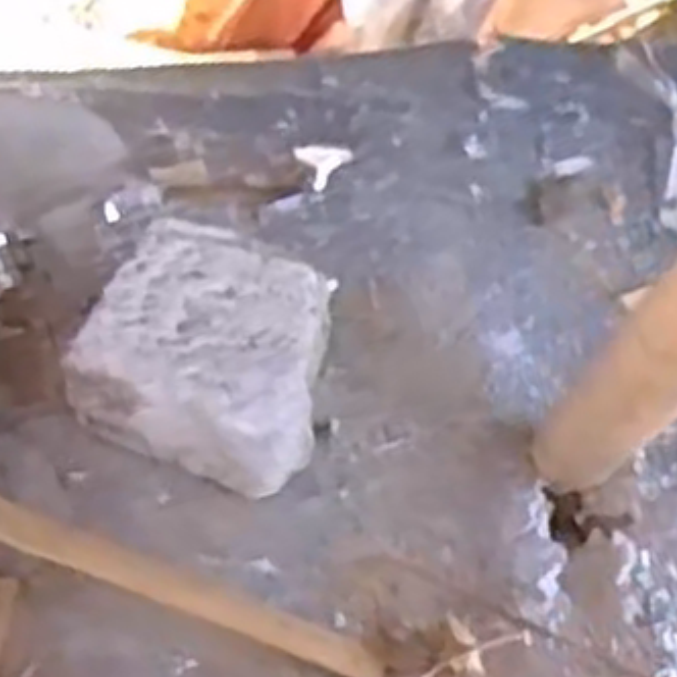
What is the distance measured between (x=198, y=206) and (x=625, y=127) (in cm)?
27.7

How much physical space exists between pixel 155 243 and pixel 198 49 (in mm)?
893

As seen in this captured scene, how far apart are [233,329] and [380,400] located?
113 mm

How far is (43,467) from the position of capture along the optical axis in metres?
0.826

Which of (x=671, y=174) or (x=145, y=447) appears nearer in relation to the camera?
(x=145, y=447)

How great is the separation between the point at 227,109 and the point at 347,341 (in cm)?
19.7

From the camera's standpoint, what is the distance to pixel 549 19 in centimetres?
158.4

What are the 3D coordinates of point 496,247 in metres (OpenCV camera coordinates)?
(0.096, -0.055, 0.906)

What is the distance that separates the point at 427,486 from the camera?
2.695ft

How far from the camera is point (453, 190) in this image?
0.925 m

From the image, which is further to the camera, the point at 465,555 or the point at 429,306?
the point at 429,306

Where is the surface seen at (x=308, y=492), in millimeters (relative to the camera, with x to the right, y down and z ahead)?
(-17, 86, 815)

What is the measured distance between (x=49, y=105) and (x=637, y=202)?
377mm

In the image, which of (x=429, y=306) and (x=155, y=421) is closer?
(x=155, y=421)

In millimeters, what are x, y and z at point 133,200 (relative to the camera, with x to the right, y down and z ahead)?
(-127, -85, 910)

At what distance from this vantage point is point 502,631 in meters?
0.765

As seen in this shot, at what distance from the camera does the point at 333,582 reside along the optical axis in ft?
2.570

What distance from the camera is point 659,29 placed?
1653 millimetres

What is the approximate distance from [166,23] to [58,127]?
0.742 metres

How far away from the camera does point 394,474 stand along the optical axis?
826 millimetres
